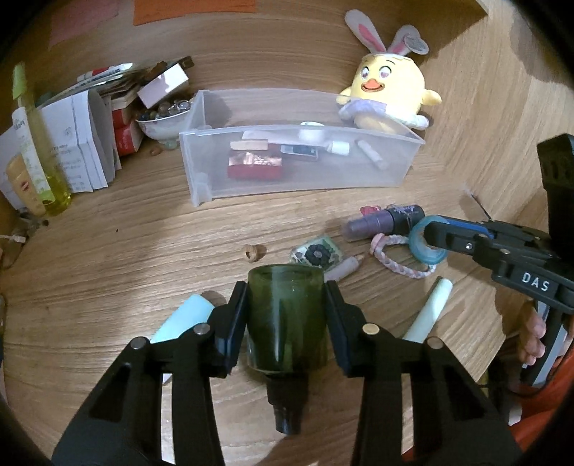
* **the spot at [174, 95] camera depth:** 25.6 cm
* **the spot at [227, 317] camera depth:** 8.7 cm
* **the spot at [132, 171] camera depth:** 23.6 cm
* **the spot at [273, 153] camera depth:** 18.5 cm
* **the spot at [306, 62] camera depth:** 32.9 cm
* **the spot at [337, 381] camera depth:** 11.2 cm
